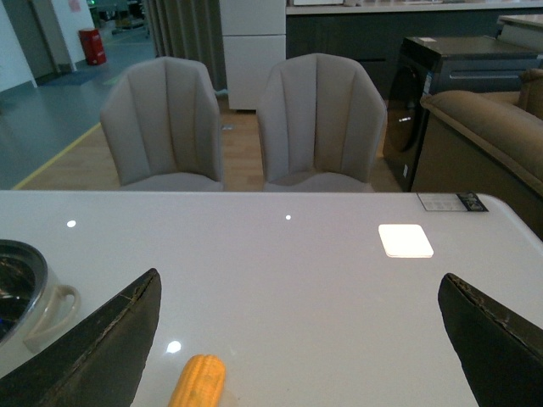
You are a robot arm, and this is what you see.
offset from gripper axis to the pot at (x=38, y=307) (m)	left by 0.262, down by 0.207
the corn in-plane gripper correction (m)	left by 0.086, down by 0.279
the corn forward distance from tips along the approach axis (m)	0.137
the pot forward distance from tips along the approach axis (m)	0.184
